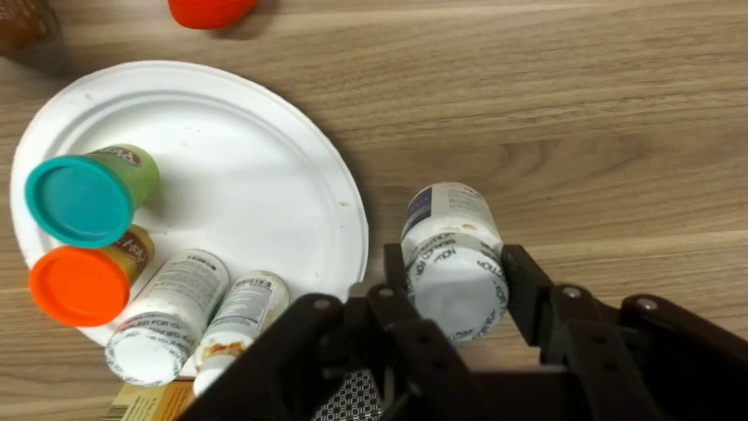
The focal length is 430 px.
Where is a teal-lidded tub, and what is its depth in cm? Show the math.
Location: (82, 201)
Opposite edges: (85, 153), (104, 246)
Apparent span = sqrt((104 - 85)**2 + (246 - 153)**2) = 95 px
Real span ~ 5.0 cm
Distance from the camera = focal length * real span / apparent span = 430 * 5.0 / 95 = 22.6 cm
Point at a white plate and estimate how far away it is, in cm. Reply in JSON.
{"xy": [250, 175], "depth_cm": 27.5}
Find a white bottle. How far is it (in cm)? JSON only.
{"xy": [453, 219], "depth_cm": 17.2}
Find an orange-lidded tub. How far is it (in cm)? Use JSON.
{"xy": [82, 287], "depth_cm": 24.3}
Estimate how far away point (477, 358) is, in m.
0.347
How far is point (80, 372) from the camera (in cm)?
33.5
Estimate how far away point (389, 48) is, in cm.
24.9
